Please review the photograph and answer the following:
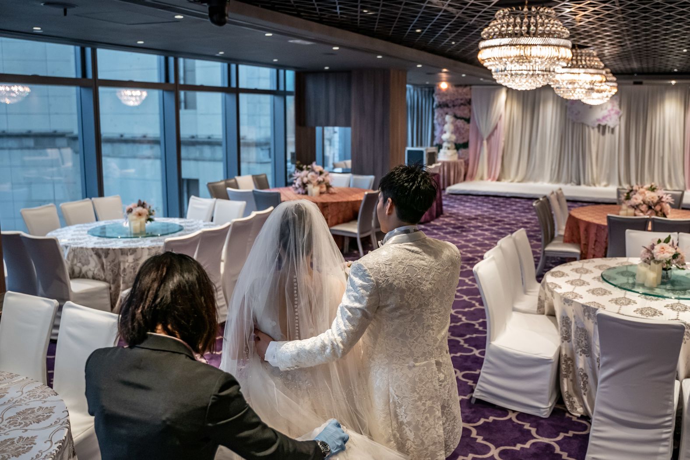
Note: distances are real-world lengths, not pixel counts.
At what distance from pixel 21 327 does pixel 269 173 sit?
9.04m

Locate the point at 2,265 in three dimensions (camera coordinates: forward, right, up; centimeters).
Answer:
(358, -199, -20)

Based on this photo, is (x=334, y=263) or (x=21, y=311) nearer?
(x=334, y=263)

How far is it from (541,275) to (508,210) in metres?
5.54

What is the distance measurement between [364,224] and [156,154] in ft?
12.1

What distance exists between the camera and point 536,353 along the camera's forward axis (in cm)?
376

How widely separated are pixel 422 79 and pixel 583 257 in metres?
7.45

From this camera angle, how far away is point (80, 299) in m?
4.93

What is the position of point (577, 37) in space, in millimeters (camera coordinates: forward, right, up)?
(8234, 3112, 2575)

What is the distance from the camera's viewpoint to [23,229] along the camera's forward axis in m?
7.62

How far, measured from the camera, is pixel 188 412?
4.55 ft

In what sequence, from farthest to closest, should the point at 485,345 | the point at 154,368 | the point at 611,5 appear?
the point at 611,5
the point at 485,345
the point at 154,368

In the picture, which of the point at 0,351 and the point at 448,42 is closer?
the point at 0,351

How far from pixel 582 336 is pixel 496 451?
885 millimetres

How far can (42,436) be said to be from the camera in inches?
79.2

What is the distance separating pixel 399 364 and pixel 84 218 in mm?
5305

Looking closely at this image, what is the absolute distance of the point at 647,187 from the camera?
6.61m

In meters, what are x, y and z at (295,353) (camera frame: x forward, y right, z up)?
(2.18, -0.17, -0.44)

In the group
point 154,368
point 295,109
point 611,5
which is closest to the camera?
point 154,368

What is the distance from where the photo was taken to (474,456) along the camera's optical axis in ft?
11.0

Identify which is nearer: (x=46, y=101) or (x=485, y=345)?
(x=485, y=345)

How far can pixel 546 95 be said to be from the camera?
50.6 feet

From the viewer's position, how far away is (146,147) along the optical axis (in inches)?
362
